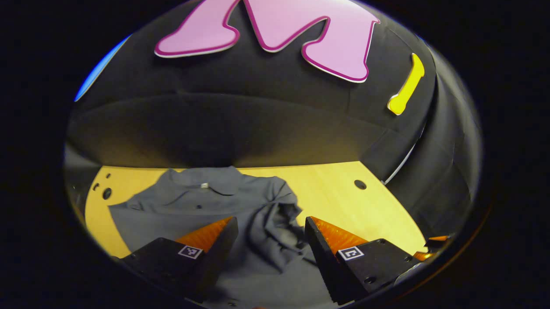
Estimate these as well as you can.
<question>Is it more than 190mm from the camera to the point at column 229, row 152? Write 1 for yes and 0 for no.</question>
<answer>1</answer>
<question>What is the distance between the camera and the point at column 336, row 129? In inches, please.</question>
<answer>12.3in.</answer>
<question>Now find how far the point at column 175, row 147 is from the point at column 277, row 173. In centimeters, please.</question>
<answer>27.4cm.</answer>
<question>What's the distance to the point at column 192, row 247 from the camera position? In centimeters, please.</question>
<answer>6.6cm.</answer>
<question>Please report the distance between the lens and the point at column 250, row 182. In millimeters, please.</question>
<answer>331mm.</answer>
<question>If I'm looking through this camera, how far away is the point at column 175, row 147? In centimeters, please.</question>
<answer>24.9cm.</answer>
